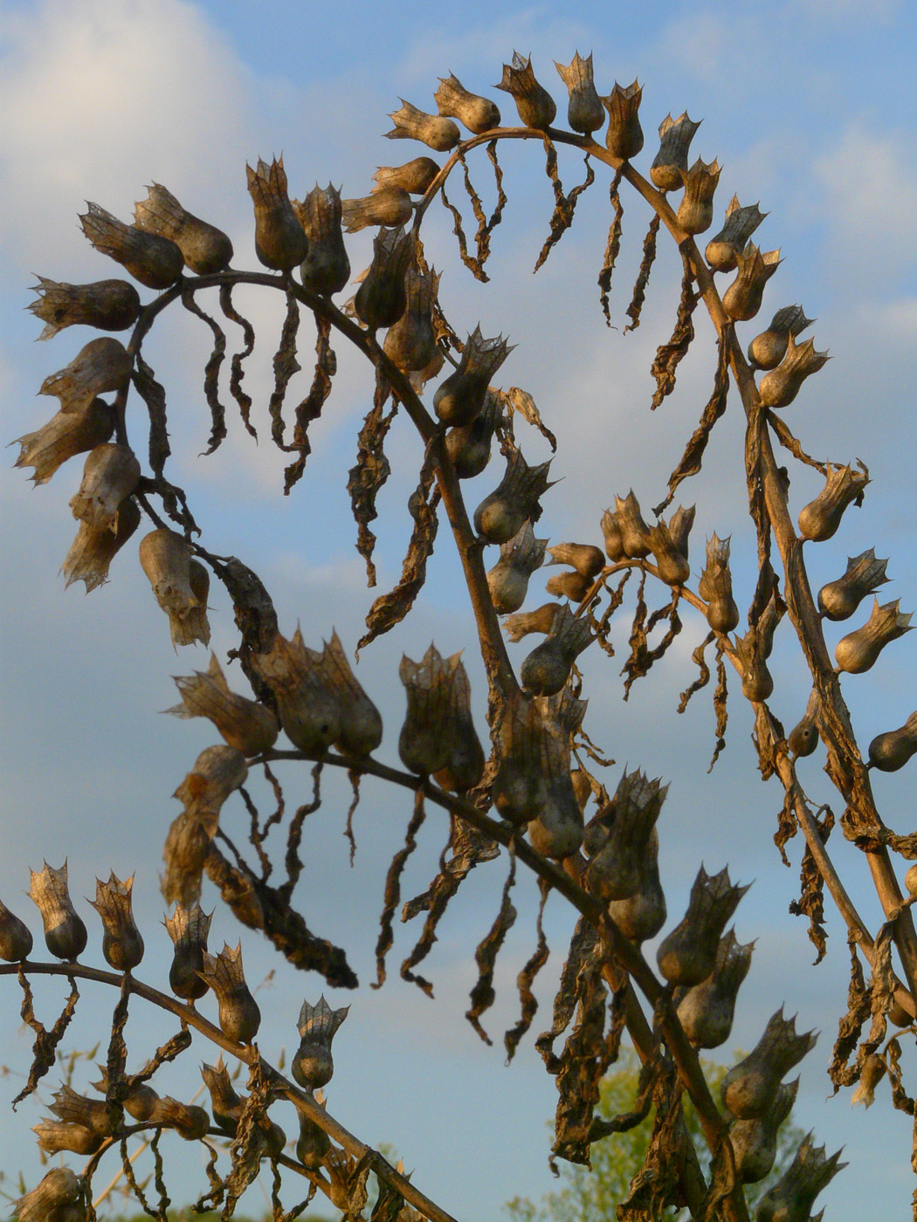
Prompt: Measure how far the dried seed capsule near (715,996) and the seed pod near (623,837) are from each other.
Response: about 0.050 meters

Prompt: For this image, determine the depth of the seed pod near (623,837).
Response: about 0.386 meters

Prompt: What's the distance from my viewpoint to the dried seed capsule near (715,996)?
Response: about 0.415 meters

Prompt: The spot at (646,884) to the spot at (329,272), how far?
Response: about 0.144 meters

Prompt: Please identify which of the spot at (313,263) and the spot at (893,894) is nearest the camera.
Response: the spot at (313,263)

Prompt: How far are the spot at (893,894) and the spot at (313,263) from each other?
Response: about 0.207 meters

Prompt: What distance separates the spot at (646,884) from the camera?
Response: about 0.389 meters

